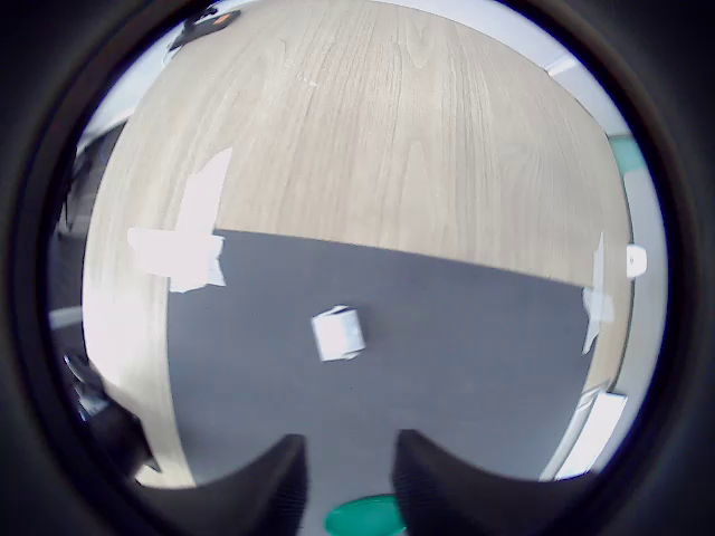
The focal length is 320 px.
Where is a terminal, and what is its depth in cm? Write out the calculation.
Pixel: (337, 333)
Edges: (331, 309), (344, 359)
Size in the image = sqrt((344 - 331)**2 + (359 - 309)**2) = 52 px
Physical size ~ 2.9 cm
Depth = focal length * physical size / size in the image = 320 * 2.9 / 52 = 17.8 cm
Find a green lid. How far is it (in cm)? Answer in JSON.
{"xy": [368, 516], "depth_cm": 18.4}
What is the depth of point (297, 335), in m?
0.181
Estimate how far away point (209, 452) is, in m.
0.167
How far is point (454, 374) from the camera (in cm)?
19.7
